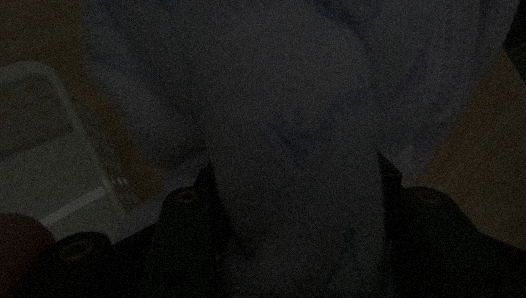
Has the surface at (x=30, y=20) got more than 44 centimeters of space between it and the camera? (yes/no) no
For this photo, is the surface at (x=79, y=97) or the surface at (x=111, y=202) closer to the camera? the surface at (x=111, y=202)
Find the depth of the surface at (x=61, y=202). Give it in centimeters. ~23 centimeters
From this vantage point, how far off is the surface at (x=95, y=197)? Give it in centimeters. ~24 centimeters
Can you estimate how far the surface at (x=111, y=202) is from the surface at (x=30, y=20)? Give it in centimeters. ~22 centimeters
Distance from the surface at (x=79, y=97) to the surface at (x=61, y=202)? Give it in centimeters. ~10 centimeters
